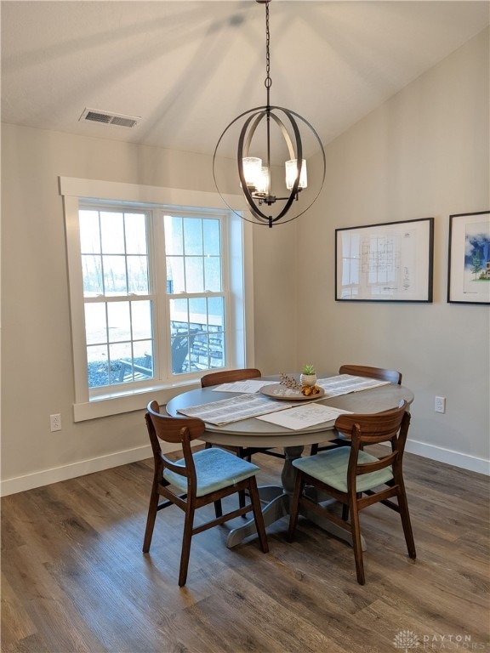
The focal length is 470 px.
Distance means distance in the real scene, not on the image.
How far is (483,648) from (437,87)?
3317 millimetres

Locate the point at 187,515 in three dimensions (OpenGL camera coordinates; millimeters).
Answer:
(-254, -838, -2084)

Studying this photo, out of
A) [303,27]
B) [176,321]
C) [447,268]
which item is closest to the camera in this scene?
[303,27]

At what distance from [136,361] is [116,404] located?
407 mm

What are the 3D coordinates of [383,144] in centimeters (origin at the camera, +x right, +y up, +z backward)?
(108, 142, -369)

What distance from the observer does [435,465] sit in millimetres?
3404

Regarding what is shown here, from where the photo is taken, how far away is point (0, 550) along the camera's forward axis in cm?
244

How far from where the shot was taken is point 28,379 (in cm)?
310

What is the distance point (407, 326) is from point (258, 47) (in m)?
2.21

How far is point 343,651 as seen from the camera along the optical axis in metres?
1.72

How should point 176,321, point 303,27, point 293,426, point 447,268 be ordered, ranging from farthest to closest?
point 176,321
point 447,268
point 303,27
point 293,426

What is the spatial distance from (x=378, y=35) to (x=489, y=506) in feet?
9.67

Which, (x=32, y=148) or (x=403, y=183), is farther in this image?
(x=403, y=183)

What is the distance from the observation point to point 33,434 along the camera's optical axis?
3.16 metres

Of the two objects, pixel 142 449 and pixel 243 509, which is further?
pixel 142 449

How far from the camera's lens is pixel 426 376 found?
3.54 m

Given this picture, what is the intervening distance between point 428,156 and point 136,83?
2.08 m

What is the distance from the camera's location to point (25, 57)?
2.49 metres

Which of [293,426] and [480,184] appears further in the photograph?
[480,184]

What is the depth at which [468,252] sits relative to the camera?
3197mm

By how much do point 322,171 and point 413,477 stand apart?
2610 millimetres

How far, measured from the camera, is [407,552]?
2.33 meters

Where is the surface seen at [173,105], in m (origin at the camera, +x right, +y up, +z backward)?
(-0.48, 1.50, -3.20)
